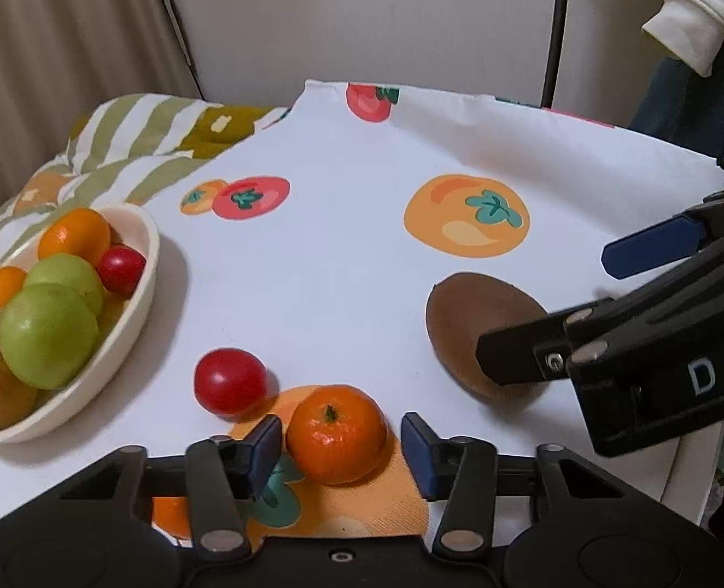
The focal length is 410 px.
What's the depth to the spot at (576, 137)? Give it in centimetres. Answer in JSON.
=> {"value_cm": 22.3}
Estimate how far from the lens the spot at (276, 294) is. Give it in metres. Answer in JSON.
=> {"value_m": 0.225}
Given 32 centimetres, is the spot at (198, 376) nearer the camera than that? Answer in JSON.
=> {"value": true}
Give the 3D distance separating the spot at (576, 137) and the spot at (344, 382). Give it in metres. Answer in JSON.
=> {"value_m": 0.208}
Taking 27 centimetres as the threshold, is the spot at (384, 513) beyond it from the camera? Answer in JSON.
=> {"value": false}
